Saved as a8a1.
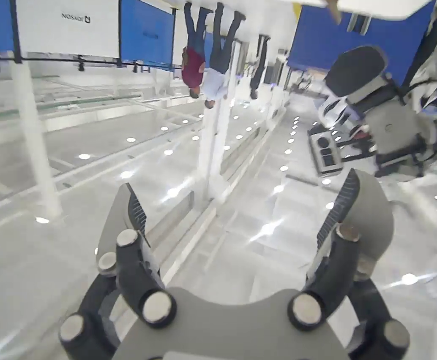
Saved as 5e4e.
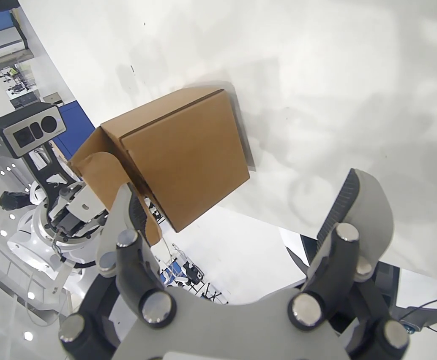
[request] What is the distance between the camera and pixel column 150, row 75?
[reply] 22 centimetres
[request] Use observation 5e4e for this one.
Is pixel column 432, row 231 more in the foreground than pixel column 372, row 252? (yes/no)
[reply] no
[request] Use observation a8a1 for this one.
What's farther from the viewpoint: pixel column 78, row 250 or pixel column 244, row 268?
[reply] pixel column 244, row 268
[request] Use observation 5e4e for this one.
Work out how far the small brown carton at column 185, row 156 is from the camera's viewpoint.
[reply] 14 centimetres
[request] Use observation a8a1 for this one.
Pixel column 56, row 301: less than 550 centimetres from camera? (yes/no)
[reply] yes
